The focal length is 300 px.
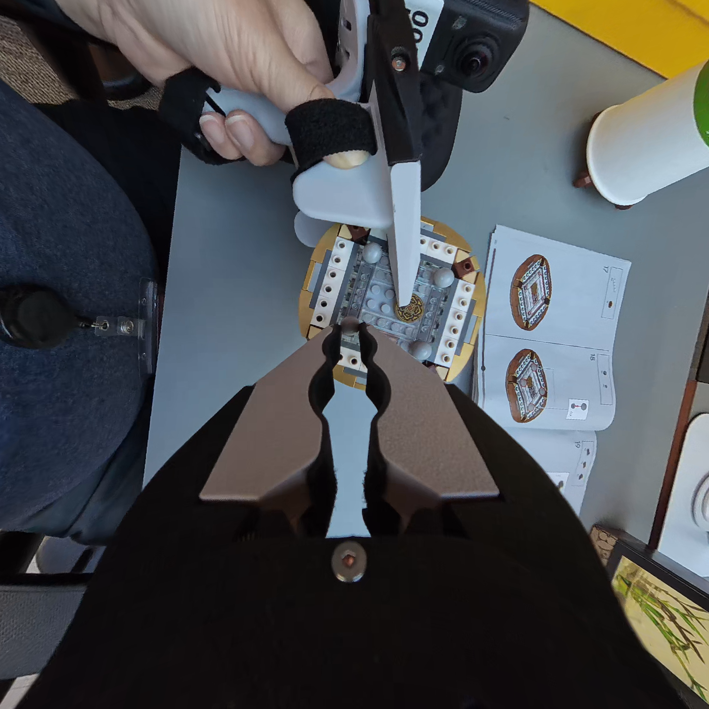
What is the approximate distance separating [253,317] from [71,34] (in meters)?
0.26

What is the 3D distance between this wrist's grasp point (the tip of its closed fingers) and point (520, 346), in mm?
220

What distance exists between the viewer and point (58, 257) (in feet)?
0.54

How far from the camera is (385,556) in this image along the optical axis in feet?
0.17

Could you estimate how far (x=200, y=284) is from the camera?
0.732 ft

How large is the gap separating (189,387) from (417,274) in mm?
188

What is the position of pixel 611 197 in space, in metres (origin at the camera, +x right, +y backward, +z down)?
(0.247, -0.285, -0.151)

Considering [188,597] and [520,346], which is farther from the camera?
[520,346]

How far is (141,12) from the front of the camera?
11.6 centimetres

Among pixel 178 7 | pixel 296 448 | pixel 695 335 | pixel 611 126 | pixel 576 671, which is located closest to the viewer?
pixel 576 671

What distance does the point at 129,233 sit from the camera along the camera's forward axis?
0.707ft

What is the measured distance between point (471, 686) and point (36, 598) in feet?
1.37

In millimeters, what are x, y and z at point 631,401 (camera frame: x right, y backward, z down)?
(325, -349, 55)

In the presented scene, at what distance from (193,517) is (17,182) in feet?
0.67

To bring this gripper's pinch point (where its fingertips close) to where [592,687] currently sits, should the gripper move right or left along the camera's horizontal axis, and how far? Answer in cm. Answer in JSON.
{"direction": "right", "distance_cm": 3.2}

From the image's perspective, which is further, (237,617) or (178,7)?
(178,7)

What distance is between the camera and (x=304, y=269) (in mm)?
241

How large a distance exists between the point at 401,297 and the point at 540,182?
0.25 meters

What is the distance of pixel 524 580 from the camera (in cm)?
4.8

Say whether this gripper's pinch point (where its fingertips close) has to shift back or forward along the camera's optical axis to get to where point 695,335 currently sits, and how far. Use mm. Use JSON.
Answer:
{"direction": "forward", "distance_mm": 212}

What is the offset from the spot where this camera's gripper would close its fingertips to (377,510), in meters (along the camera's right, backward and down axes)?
(0.023, -0.120, 0.157)

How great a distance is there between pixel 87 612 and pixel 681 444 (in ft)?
1.90

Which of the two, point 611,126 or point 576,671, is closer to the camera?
point 576,671

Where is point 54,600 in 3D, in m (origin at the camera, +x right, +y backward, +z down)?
(-0.273, -0.271, 0.224)

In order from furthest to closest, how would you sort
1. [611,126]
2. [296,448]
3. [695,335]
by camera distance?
[695,335]
[611,126]
[296,448]

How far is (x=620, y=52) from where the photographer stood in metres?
0.29

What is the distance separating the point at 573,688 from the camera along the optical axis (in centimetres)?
3.8
